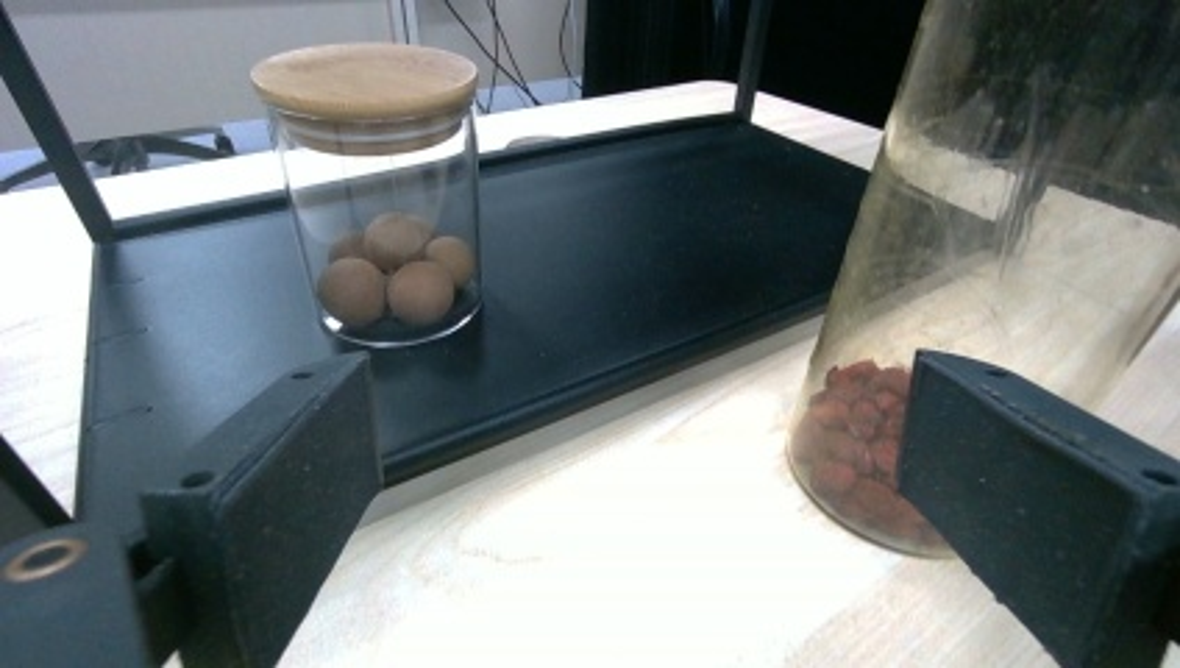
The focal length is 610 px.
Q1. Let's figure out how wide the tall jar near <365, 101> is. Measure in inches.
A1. Roughly 2.3 inches.

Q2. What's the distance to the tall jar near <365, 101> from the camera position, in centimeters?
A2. Roughly 16.5 centimeters.

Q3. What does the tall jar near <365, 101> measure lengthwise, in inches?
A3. Roughly 4.0 inches.

